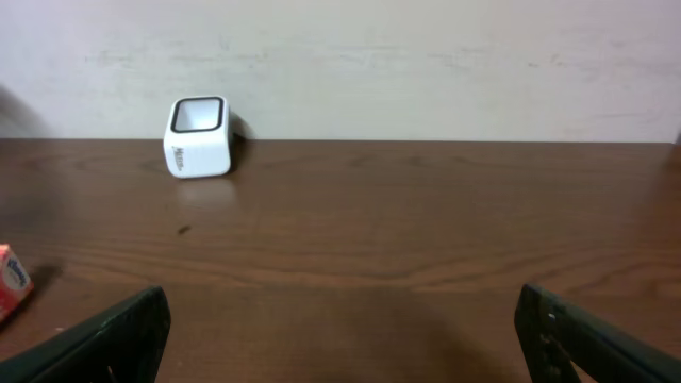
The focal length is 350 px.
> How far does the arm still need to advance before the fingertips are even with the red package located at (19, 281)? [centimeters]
16.9 cm in the pointing direction.
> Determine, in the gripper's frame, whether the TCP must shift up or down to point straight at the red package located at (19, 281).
Move down.
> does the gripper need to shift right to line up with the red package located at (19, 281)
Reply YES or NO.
NO
